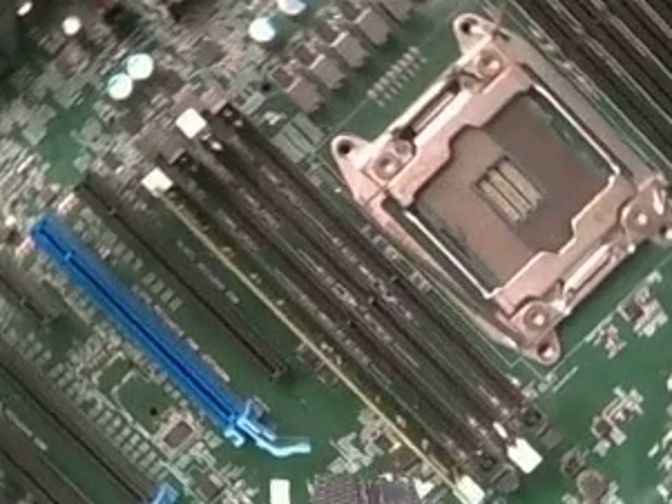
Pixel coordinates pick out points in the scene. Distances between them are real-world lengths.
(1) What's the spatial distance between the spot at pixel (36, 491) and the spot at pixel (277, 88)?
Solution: 15.4 cm.
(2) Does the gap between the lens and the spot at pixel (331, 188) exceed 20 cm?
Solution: Yes.
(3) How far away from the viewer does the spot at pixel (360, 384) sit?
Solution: 29.4 cm.
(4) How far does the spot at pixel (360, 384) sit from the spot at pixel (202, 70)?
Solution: 11.6 cm.
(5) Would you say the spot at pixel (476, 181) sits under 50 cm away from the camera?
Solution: Yes.
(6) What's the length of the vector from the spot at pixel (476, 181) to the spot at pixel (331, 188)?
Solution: 4.7 cm.
